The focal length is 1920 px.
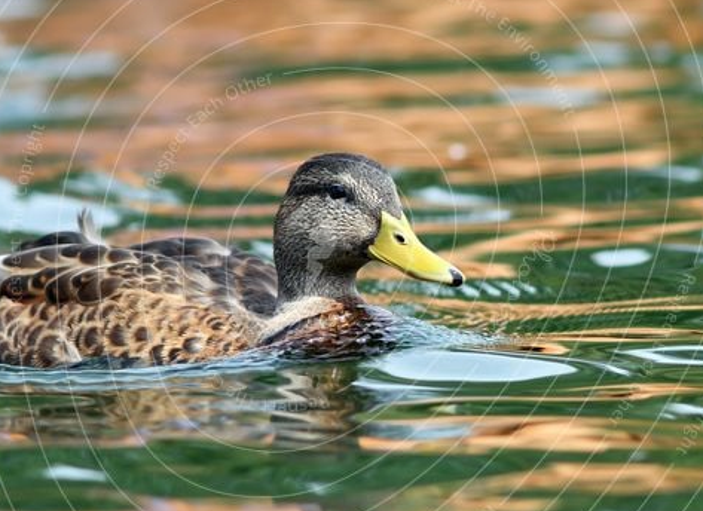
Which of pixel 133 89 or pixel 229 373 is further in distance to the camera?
pixel 133 89

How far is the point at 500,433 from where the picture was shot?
9.35 m

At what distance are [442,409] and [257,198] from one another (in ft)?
17.8

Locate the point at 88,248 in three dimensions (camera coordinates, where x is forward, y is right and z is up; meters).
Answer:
(11.22, -1.54, 0.04)

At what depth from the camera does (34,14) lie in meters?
22.0

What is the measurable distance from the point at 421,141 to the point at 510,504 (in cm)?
817

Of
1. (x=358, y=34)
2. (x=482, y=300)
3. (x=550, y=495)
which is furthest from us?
(x=358, y=34)

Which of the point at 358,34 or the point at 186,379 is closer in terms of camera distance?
the point at 186,379

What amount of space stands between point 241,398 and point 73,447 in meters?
1.13

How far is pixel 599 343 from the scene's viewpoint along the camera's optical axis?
10923 millimetres

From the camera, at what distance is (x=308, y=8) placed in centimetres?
2134

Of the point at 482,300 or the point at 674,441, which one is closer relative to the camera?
the point at 674,441

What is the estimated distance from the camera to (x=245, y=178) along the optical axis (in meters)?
15.5

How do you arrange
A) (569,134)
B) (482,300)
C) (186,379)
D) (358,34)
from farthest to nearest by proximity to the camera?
(358,34) > (569,134) > (482,300) > (186,379)

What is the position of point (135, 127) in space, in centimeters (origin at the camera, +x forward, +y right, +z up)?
(1726, -193, 115)

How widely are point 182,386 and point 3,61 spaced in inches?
415

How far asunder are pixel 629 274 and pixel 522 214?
1.77 m

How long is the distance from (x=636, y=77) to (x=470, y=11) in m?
3.53

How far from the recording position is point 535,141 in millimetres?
16051

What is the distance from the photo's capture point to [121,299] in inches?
427

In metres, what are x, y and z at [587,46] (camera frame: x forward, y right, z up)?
(19.07, 2.33, 2.06)

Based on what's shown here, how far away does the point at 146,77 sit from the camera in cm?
1912

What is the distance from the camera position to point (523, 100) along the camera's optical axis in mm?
17452
